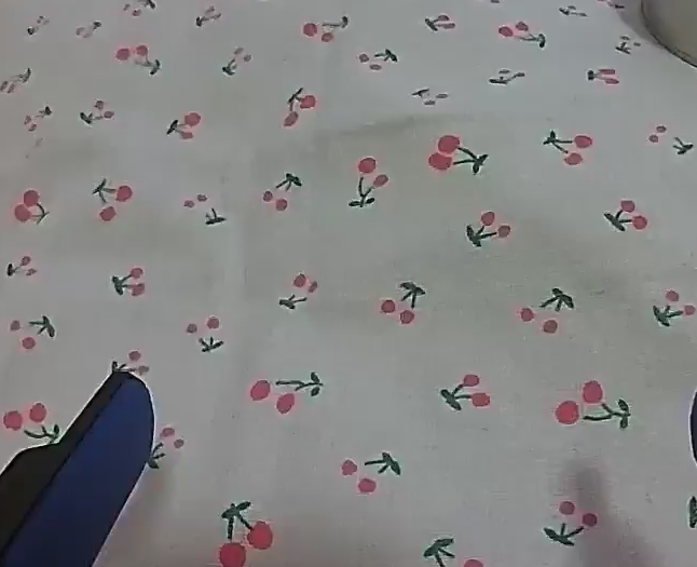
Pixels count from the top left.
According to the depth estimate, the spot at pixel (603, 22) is 24.7 centimeters from the camera.
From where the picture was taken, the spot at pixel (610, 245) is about 17.9 centimeters away.
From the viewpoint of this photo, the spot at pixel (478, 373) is 17.1 centimeters away.
